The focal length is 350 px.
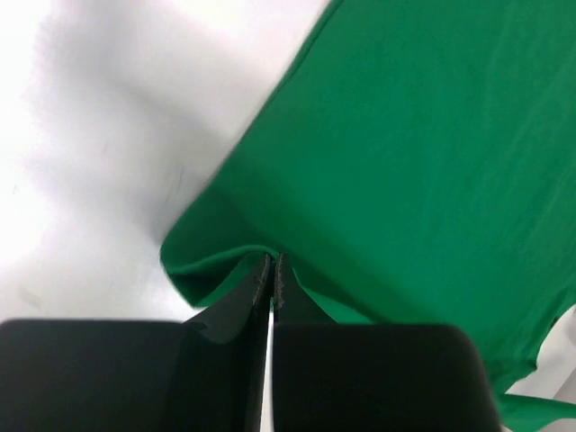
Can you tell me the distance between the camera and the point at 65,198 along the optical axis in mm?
170

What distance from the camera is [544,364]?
0.601 meters

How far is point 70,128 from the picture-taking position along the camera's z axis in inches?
6.30

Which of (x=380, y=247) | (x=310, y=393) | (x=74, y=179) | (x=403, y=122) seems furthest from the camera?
(x=380, y=247)

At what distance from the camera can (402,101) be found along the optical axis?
241 millimetres

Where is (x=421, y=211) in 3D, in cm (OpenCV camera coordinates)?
(11.1, -0.6, 29.2)

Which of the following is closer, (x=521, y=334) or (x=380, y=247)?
(x=380, y=247)

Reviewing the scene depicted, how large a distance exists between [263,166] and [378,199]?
10.0 centimetres

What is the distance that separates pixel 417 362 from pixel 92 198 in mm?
182

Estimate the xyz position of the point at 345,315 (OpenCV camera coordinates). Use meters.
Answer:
(0.047, 0.080, 0.293)

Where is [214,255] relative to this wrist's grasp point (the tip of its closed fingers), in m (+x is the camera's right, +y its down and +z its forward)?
(-0.038, 0.005, 0.066)

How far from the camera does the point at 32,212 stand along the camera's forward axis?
0.544 ft

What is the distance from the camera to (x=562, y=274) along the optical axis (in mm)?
434

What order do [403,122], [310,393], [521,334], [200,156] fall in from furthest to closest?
[521,334] → [403,122] → [200,156] → [310,393]

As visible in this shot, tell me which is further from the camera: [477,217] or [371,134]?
[477,217]

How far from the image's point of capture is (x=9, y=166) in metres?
0.155

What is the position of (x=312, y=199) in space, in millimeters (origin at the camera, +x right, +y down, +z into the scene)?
(16, -13, 237)

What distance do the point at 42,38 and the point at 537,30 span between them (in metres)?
0.327

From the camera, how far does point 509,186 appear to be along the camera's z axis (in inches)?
13.20

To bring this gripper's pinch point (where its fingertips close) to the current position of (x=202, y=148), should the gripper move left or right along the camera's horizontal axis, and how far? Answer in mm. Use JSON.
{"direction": "left", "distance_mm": 41}

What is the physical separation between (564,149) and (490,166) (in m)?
0.102

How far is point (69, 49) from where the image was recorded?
0.489ft

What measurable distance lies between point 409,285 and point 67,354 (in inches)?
12.70

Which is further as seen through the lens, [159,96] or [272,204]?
[272,204]

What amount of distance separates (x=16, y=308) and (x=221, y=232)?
0.366 ft

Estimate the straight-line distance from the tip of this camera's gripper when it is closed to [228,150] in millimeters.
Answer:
79

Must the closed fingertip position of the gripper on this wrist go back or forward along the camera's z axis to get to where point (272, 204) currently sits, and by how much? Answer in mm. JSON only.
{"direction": "forward", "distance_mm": 74}
